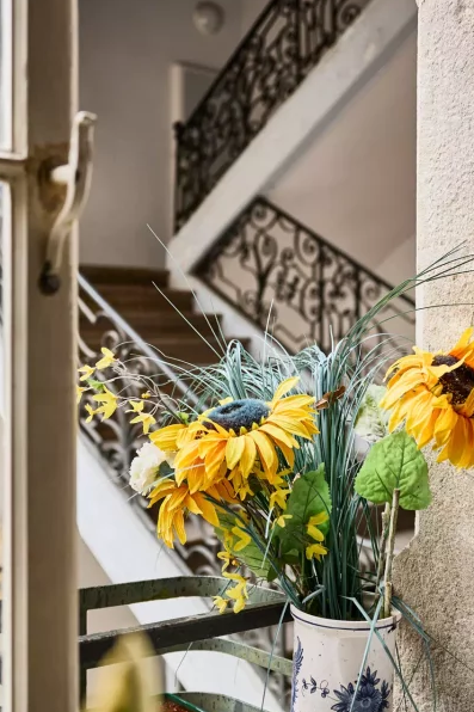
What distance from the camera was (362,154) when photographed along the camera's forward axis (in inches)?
240

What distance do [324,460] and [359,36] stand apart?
4367 mm

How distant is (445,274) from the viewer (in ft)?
3.45

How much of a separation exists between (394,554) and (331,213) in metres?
5.20

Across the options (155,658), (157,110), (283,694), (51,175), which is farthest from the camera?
(157,110)

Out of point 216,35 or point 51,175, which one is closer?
point 51,175

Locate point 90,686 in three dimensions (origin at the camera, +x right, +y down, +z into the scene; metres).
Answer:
(-0.54, 1.22, 3.21)

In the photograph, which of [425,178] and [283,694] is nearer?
[425,178]

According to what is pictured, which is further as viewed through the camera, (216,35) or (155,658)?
(216,35)

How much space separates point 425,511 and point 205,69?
623cm

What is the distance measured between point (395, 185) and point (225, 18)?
1965 mm

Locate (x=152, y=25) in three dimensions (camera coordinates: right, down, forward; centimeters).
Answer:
(-63, -244, 674)

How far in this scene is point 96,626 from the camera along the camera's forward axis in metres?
5.28

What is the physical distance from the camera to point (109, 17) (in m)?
6.57

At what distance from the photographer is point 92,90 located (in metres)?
6.53

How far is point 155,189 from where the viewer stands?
674 cm

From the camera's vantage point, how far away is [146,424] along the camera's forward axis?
40.9 inches

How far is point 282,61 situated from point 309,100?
0.67 m

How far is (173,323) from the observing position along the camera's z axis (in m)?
5.54

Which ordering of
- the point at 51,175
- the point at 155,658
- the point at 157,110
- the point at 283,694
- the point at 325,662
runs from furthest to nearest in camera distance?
1. the point at 157,110
2. the point at 283,694
3. the point at 155,658
4. the point at 325,662
5. the point at 51,175

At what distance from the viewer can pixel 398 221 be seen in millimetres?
6184

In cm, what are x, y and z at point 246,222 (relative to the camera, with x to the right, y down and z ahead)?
(6, -87, 591)

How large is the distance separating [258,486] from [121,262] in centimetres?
566
